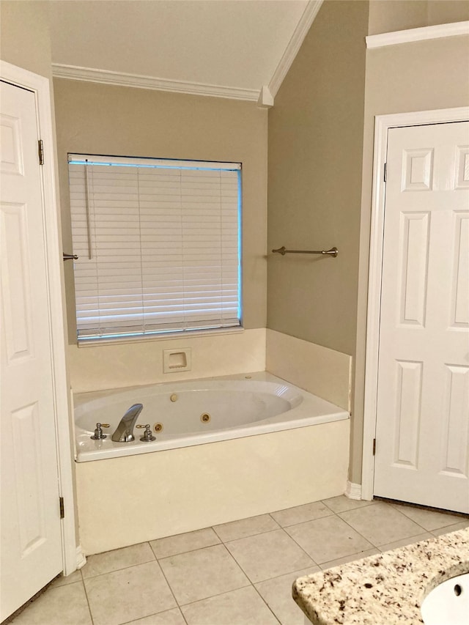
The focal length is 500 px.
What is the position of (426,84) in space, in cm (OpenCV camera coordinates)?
(93, -111, 241)

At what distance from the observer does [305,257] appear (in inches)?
122

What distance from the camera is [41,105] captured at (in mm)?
1899

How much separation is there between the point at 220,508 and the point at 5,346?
4.51ft

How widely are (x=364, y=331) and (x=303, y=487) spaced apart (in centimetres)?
92

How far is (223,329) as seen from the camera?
3508mm

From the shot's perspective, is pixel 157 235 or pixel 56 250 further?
pixel 157 235

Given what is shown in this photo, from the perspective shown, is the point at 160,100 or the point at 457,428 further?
the point at 160,100

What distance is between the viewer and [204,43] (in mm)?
2926

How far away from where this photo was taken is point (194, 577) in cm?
215

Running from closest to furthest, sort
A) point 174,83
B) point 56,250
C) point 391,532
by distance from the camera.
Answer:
point 56,250 < point 391,532 < point 174,83

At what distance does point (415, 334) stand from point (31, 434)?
74.5 inches

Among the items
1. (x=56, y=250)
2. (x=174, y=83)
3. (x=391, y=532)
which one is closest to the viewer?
(x=56, y=250)

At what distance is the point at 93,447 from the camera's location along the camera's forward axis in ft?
7.67

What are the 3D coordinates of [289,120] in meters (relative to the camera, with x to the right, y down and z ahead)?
(0.35, -1.23, 3.19)

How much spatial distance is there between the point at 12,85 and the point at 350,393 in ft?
7.09

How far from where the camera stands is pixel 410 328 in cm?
260

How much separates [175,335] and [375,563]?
2.54 m

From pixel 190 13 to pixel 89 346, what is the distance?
1.99 metres

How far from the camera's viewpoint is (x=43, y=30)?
188 cm

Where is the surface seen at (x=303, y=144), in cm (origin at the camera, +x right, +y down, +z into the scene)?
(43, -103, 306)

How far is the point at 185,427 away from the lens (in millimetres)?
3223
